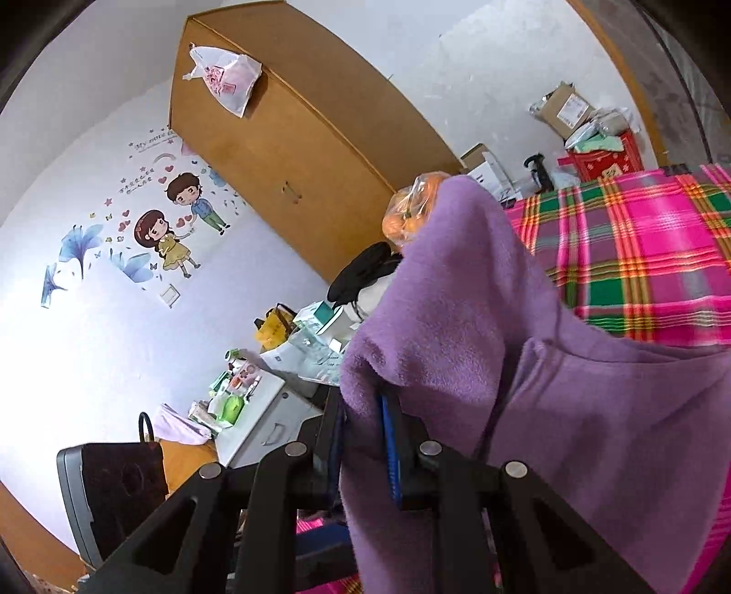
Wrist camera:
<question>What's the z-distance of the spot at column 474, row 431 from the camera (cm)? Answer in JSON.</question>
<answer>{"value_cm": 13.5}</answer>
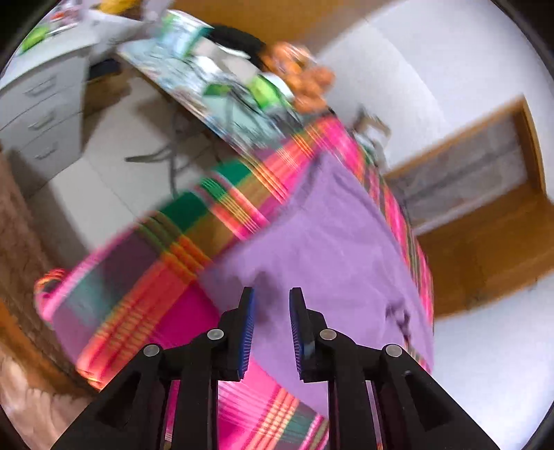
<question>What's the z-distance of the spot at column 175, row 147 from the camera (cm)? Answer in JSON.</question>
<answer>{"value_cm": 89.6}</answer>
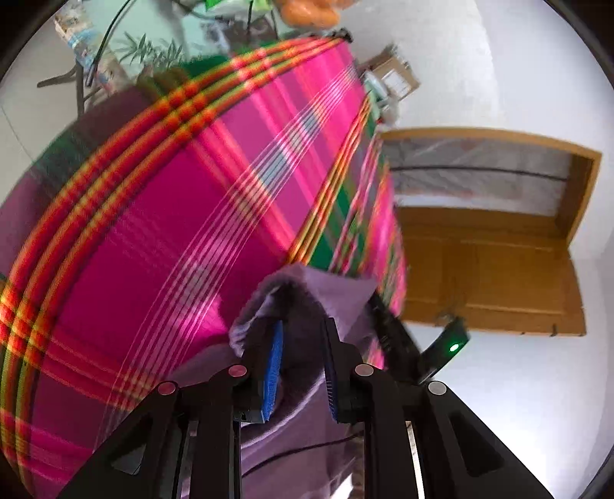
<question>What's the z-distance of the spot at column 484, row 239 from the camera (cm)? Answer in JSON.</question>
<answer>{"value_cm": 133.2}</answer>
